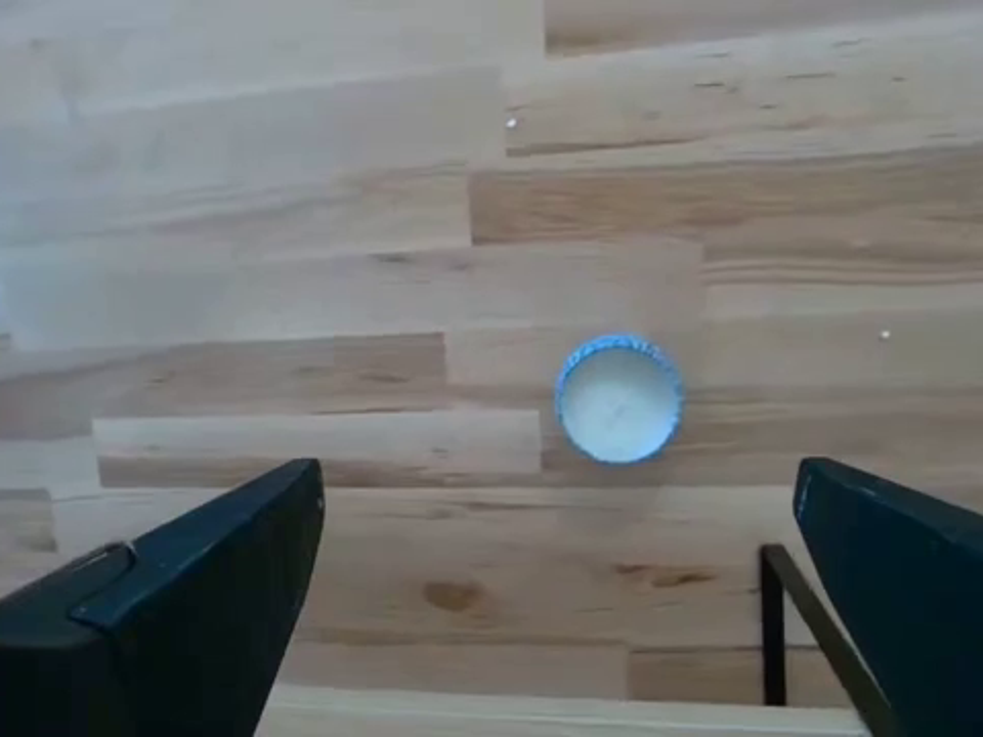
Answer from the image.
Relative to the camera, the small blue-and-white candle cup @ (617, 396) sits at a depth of 32.6 centimetres.
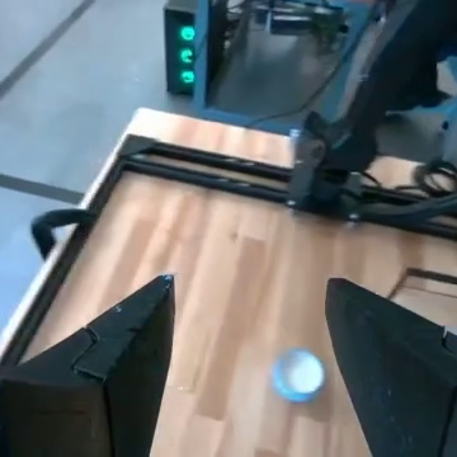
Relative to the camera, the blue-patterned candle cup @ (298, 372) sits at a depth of 52.6 centimetres.
